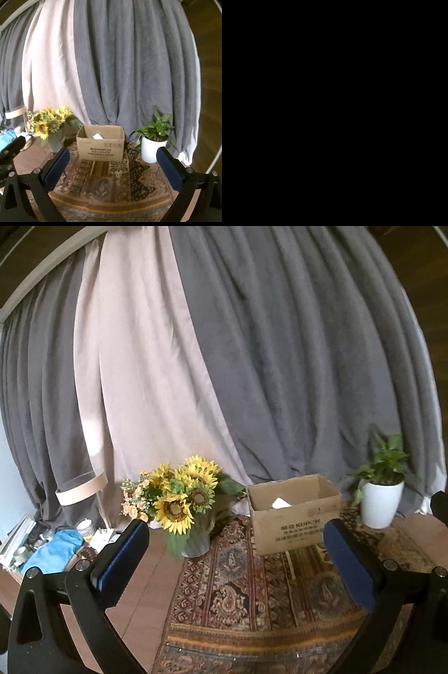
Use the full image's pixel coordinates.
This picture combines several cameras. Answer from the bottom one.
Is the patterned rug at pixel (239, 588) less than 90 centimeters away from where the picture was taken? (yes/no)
Yes.
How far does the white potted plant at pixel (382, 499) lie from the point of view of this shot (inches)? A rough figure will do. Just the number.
17
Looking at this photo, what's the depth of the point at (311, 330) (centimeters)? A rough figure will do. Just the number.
45
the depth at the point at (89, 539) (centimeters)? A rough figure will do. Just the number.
61
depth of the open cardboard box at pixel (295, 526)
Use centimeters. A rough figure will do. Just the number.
47
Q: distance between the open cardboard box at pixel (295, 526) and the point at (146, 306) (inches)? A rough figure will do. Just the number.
29
